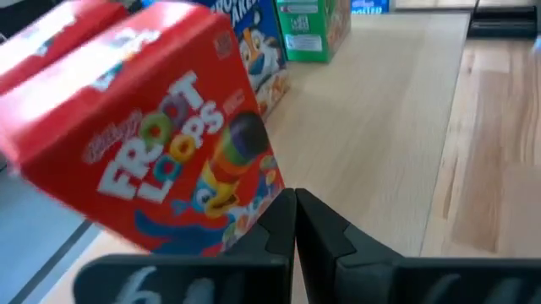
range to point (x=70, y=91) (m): 0.070
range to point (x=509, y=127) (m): 0.339
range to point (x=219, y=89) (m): 0.096
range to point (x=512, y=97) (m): 0.368
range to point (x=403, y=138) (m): 0.188
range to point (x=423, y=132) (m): 0.187
